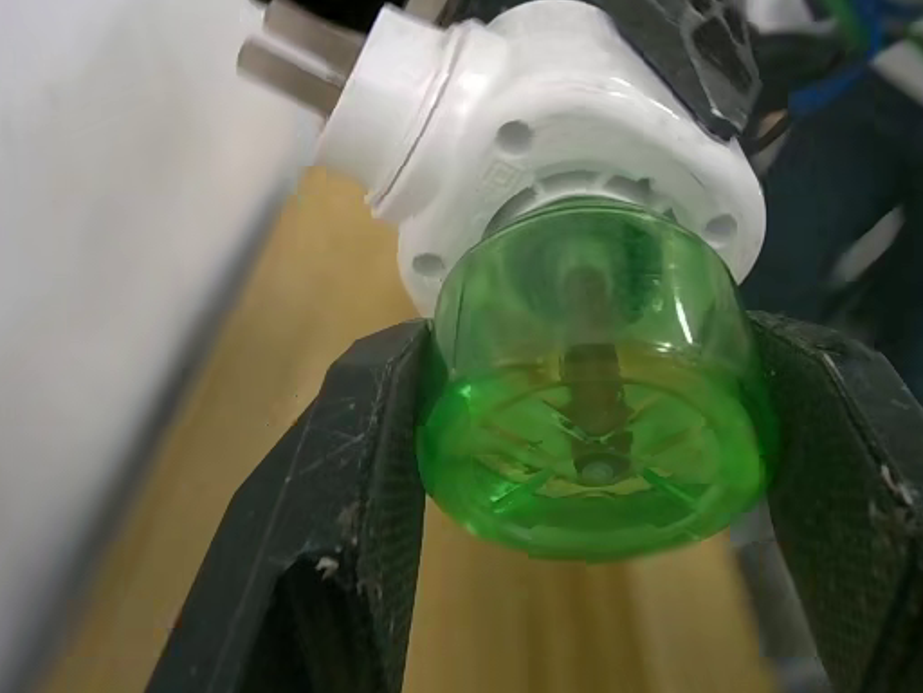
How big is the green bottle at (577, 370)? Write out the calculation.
Real size ≈ 4.6 cm
Edges: (538, 211), (624, 556)
Apparent size = √((624 - 538)² + (556 - 211)²) = 356 px
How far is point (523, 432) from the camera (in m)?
0.082
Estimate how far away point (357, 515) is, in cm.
6.1
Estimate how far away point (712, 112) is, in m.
0.108
